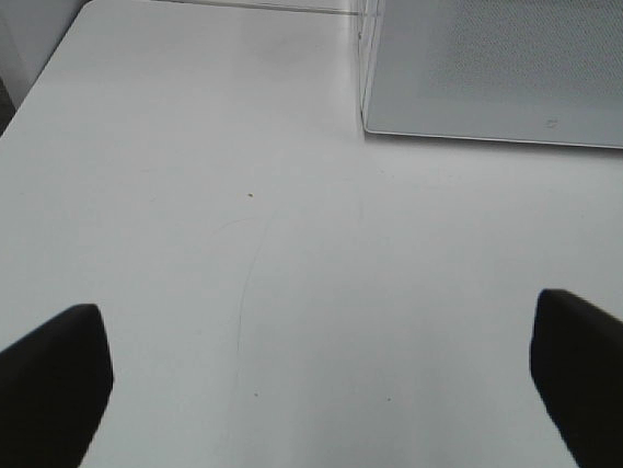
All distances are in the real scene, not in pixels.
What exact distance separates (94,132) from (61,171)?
0.059 meters

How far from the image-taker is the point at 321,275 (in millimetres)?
444

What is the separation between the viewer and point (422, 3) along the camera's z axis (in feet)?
1.385

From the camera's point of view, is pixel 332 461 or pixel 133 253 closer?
pixel 332 461

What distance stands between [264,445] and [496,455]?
0.497ft

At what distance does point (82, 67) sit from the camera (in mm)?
614

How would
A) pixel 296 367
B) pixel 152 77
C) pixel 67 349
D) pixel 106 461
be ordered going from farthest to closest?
pixel 152 77
pixel 296 367
pixel 106 461
pixel 67 349

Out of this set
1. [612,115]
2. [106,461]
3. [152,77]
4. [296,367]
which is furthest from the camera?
[152,77]

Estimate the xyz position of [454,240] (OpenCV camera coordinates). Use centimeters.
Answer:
(12.5, 0.6, 47.1)

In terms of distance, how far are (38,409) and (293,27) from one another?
0.655 m

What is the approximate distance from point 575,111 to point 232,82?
0.357 meters

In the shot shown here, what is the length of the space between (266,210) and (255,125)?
12.0 cm

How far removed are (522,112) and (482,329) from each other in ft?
0.721

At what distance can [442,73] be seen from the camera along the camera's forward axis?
1.564 feet

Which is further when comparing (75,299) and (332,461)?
(75,299)

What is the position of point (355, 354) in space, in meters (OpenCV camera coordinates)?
(0.032, 0.088, 0.401)

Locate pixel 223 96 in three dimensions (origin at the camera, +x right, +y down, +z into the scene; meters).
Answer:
(-0.096, -0.150, 0.589)

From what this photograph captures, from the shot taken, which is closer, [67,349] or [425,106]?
[67,349]

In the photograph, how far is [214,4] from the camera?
71.1cm

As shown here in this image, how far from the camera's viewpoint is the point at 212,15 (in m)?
0.695

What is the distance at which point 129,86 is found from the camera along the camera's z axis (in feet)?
1.957

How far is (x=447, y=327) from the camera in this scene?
1.371ft

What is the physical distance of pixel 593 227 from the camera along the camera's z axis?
1.592ft
